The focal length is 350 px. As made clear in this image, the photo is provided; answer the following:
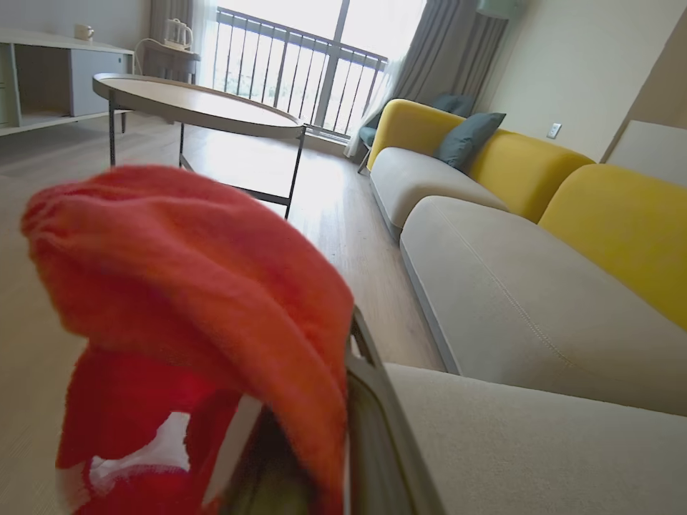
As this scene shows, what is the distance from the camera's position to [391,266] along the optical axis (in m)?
1.56

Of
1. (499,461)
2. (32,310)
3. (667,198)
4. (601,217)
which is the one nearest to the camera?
(499,461)

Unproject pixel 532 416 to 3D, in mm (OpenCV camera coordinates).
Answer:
(227, 192, 434)

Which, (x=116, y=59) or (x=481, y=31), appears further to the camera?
(x=481, y=31)

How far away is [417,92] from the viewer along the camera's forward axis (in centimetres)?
344.2

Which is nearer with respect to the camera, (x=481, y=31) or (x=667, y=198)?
(x=667, y=198)

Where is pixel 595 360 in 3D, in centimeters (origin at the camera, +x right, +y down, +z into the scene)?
(44.3, 18.3, 63.7)

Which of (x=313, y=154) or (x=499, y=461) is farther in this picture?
(x=313, y=154)

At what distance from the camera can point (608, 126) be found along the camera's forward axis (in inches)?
69.47

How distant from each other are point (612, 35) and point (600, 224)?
1362 mm

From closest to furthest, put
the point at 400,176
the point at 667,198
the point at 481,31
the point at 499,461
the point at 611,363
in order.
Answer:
the point at 499,461 < the point at 611,363 < the point at 667,198 < the point at 400,176 < the point at 481,31

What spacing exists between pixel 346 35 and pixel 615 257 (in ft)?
10.68

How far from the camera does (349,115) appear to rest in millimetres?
3784

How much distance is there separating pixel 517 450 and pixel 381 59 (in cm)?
386.4

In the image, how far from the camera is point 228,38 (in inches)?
133.10

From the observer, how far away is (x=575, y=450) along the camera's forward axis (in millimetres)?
396

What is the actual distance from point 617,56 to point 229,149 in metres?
2.42

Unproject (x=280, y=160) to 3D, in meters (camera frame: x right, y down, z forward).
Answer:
(-0.484, -0.741, 2.703)

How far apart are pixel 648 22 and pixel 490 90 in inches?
62.19

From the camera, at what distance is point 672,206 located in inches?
42.49

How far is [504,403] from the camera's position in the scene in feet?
1.46

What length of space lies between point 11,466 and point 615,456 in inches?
33.66

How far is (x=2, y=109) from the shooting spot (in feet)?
4.37
